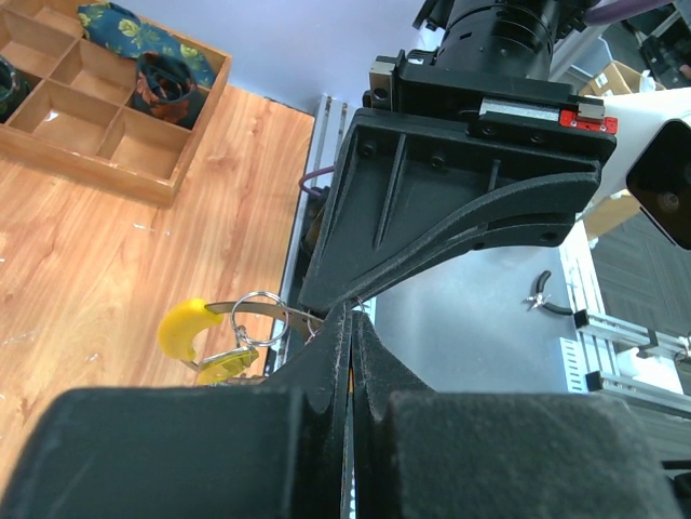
(1) Estimate the distance that separates point (235,269) and point (66,278). In inches, please. Leave out the unit.
Solution: 7.0
(2) Is point (134,282) nearer the camera than point (665,248) is?
Solution: Yes
(3) Compute the depth of point (235,269) in camera coordinates. In inches, please. Leave out the unit.
Solution: 20.5
(4) From this vantage point, how far off is point (197,80)? In inches, please. Leave out the unit.
Solution: 23.4
(5) Say which is nearer to the lens: point (449,87) or point (66,278).
Solution: point (449,87)
